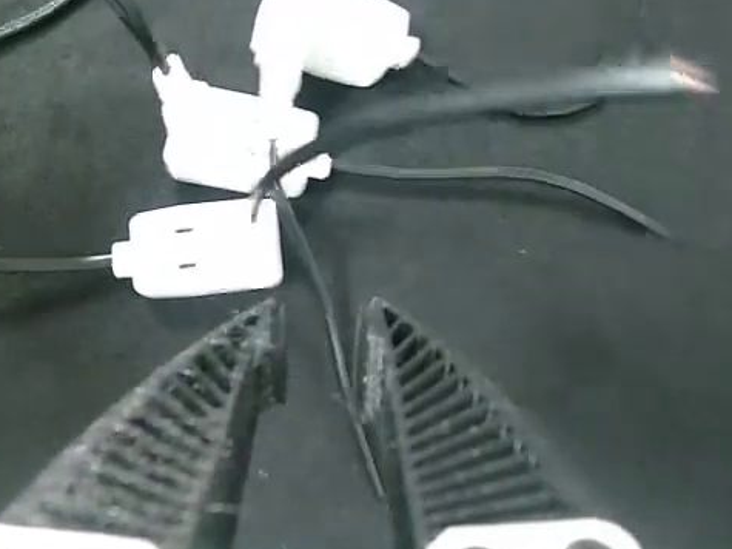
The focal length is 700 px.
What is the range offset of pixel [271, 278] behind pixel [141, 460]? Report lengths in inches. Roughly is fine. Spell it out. six inches
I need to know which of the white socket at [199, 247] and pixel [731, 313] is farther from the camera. pixel [731, 313]
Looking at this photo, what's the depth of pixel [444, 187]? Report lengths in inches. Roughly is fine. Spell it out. ten inches
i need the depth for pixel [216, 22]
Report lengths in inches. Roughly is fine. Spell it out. ten inches
